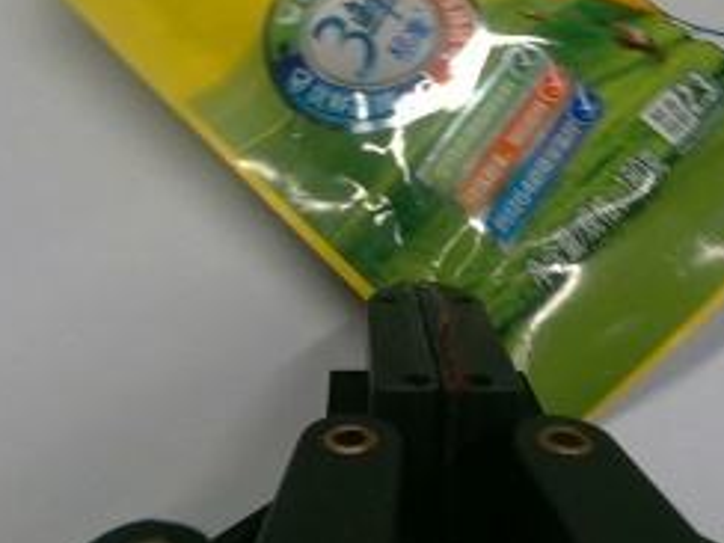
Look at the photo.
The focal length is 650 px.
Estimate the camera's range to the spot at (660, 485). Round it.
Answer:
~0.11 meters.
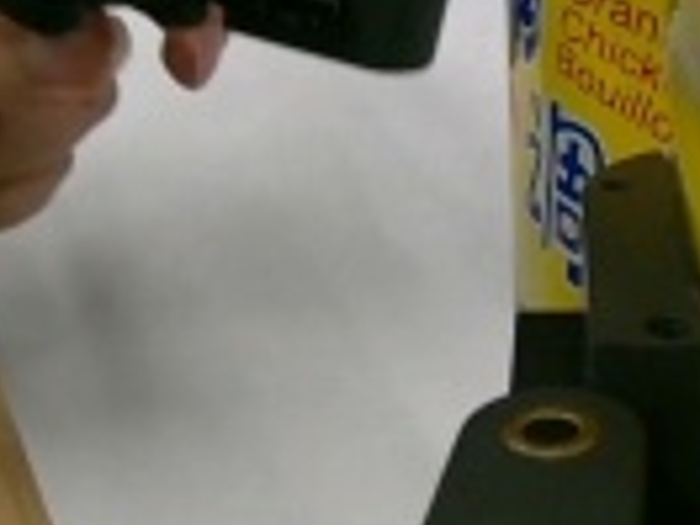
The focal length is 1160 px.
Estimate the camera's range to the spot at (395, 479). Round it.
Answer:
~0.28 meters.
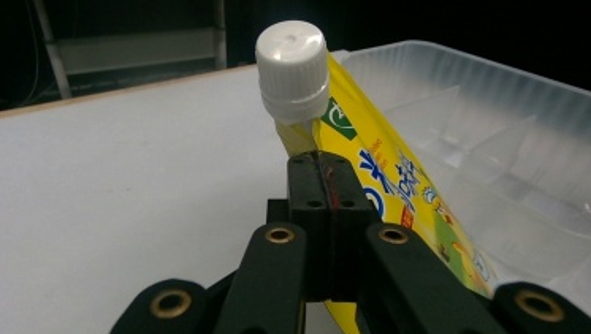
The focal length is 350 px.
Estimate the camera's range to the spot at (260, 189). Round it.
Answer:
~0.29 meters.
